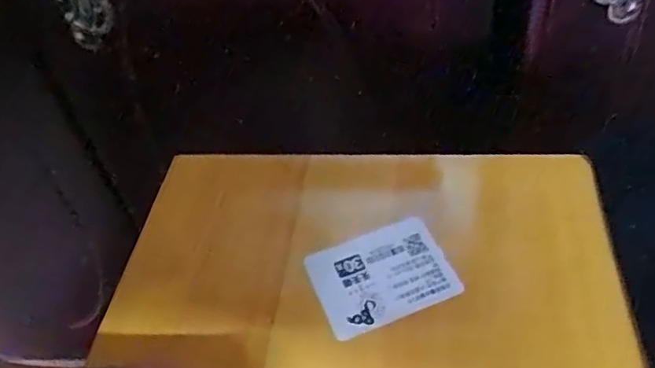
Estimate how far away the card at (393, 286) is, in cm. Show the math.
Edge pixels: (319, 301), (443, 252)
True span ≈ 6.0 cm
Apparent span = √((443 − 319)² + (301 − 252)²) = 133 px
Focal length ≈ 610 px
Depth = focal length × true span ÷ apparent span = 610 × 6.0 ÷ 133 = 27.5 cm
